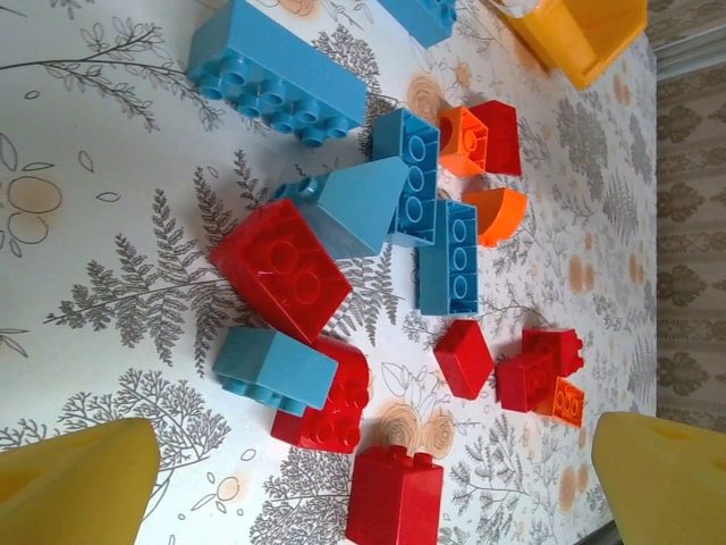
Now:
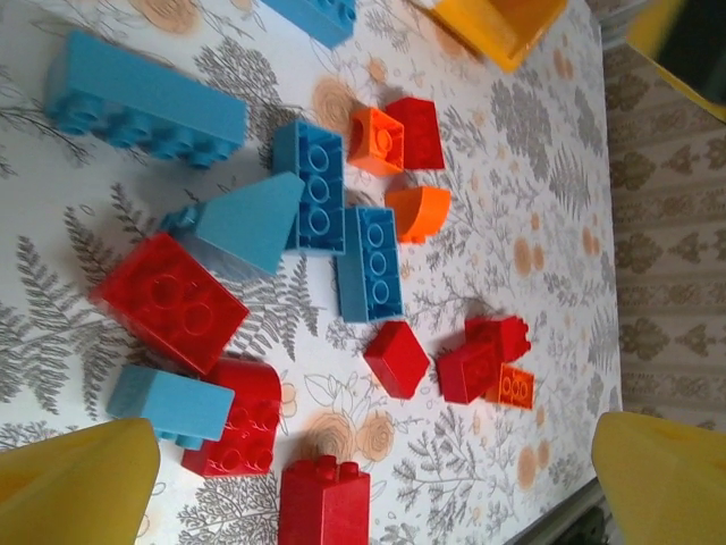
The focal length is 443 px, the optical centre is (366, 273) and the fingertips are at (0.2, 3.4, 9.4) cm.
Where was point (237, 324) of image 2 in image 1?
[341, 298]
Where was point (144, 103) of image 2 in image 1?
[286, 72]
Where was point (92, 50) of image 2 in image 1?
[249, 17]
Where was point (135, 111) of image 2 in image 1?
[276, 78]
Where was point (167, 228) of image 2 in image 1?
[286, 197]
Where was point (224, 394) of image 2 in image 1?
[329, 364]
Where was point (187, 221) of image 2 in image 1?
[307, 191]
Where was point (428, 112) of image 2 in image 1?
[510, 118]
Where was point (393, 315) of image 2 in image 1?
[469, 312]
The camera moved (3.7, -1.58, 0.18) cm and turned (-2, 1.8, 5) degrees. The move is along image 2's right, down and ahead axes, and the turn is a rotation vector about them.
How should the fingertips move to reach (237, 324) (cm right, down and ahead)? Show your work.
Match in image 1: (341, 298)
Lens distortion: small
With the camera's turn undone = (341, 298) rotated by (2, -1.8, -5) degrees = (329, 285)
Shift in x = 329 - 237 = 92 px
Pixels from centre = 329 - 366 = -37 px
Depth = (focal length × move right - pixels from centre × move ahead) / shift = (443 × 3.7 - (-37) × 0.18) / 92 = (1639.1 - (-6.66)) / 92 = 1645.76 / 92 = 17.9 cm
Right of the camera = (x - centre x) × depth / focal length = (237 - 366) × 17.9 / 443 = -5.2 cm
Down from the camera = (y - centre y) × depth / focal length = (324 - 273) × 17.9 / 443 = 2.1 cm
Offset = (right, down, depth) - fingertips = (-5.2, 2.1, 17.9) - (0.2, 3.4, 9.4) = (-5.4, -1.3, 8.5) cm
If I closed now, would that point be between the fingertips? no
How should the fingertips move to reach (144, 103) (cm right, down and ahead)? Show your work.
Match in image 1: (286, 72)
Lens distortion: small
With the camera's turn undone = (286, 72) rotated by (2, -1.8, -5) degrees = (252, 60)
Shift in x = 252 - 144 = 108 px
Pixels from centre = 252 - 366 = -114 px
Depth = (focal length × move right - pixels from centre × move ahead) / shift = (443 × 3.7 - (-114) × 0.18) / 108 = (1639.1 - (-20.52)) / 108 = 1659.62 / 108 = 15.4 cm
Right of the camera = (x - centre x) × depth / focal length = (144 - 366) × 15.4 / 443 = -7.7 cm
Down from the camera = (y - centre y) × depth / focal length = (103 - 273) × 15.4 / 443 = -5.9 cm
Offset = (right, down, depth) - fingertips = (-7.7, -5.9, 15.4) - (0.2, 3.4, 9.4) = (-7.9, -9.3, 6.0) cm
If I closed now, would that point be between the fingertips? no
